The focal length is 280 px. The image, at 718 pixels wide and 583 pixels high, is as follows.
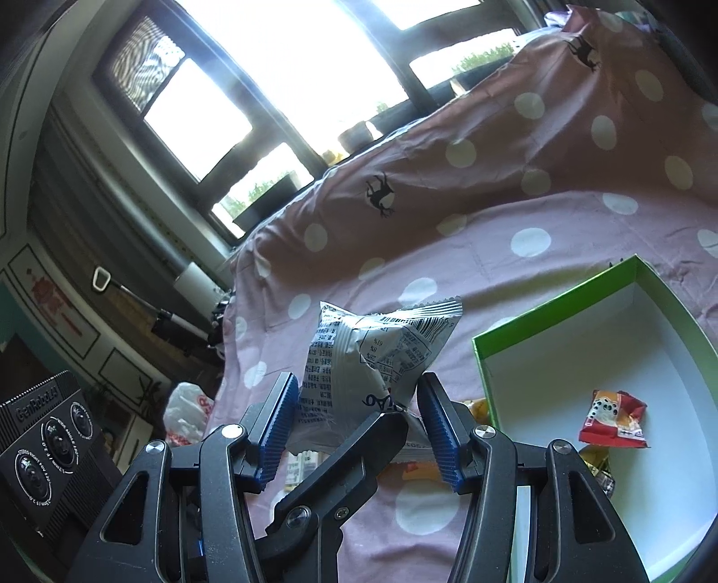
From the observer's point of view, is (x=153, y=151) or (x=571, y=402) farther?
(x=153, y=151)

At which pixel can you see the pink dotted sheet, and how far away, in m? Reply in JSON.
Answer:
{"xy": [516, 233], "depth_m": 0.380}

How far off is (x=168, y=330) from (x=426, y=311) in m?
1.495

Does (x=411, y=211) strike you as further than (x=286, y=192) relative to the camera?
No

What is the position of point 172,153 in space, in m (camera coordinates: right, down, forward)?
(-0.961, -0.801, 1.039)

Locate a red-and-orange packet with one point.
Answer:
[613,419]

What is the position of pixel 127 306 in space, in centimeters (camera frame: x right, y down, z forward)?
(-158.7, -0.5, 142.7)

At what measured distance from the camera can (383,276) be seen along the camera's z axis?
539mm

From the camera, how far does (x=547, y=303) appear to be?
0.210m

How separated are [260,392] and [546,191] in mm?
684

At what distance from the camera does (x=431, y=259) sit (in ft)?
1.585

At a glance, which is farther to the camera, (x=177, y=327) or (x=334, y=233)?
(x=177, y=327)

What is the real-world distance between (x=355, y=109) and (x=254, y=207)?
2.384ft

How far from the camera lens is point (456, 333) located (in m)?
0.342

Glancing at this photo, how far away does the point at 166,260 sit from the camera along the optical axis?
1.194 meters

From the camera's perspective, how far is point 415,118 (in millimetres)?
994

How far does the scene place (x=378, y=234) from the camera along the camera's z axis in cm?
59.9

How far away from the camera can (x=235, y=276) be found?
0.798 m

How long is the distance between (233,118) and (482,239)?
124.1cm
